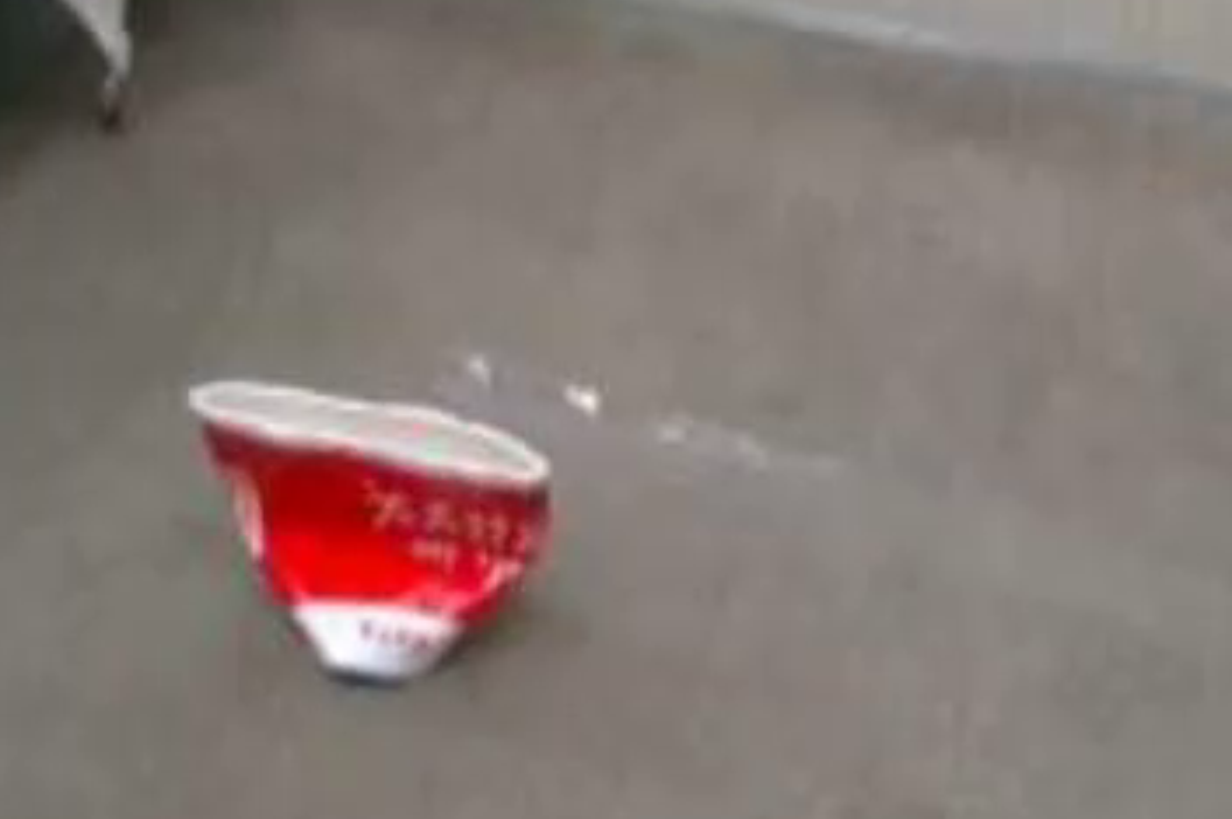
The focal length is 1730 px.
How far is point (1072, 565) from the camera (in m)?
0.761
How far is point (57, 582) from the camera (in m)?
0.765
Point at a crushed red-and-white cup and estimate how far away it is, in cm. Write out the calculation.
Location: (390, 519)
Opposite edges: (235, 519), (530, 563)
Span in the image = √((530 - 235)² + (563 - 519)²) = 298 px
Actual span ≈ 12.7 cm
Depth = focal length × actual span / span in the image = 1730 × 12.7 / 298 = 73.7 cm
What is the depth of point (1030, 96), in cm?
113.0
